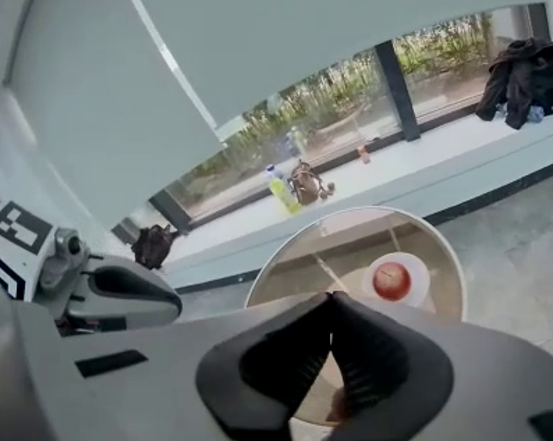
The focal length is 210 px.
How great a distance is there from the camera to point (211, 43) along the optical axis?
2.488 feet

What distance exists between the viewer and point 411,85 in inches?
31.35

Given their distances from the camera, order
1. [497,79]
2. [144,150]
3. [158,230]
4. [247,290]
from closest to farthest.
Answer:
[497,79] < [144,150] < [247,290] < [158,230]

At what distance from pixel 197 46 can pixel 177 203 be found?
122.0cm

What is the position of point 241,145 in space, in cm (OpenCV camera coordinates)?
(-22.8, -45.8, 127.5)

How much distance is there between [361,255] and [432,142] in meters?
0.710

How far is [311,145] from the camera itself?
118.3 cm

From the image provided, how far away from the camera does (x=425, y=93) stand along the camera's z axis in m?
0.805

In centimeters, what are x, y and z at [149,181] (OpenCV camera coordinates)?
(-89.4, -24.4, 142.1)

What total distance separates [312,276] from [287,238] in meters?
0.517

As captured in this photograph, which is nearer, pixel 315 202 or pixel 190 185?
pixel 315 202

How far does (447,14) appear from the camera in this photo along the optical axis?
41.7cm

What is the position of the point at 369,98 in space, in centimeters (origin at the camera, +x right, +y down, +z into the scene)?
(47.1, -64.6, 91.0)

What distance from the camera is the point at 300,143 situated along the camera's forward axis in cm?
119.0

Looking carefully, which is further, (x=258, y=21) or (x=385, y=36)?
(x=258, y=21)

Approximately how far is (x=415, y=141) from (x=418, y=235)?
0.657 metres

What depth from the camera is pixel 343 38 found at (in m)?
0.630

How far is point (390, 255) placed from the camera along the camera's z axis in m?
0.495

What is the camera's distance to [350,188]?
0.939m

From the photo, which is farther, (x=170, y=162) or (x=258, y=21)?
(x=170, y=162)

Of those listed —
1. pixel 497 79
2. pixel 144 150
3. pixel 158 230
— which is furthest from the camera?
pixel 158 230

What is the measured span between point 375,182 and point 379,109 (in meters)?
0.455

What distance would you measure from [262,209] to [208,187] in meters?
0.527
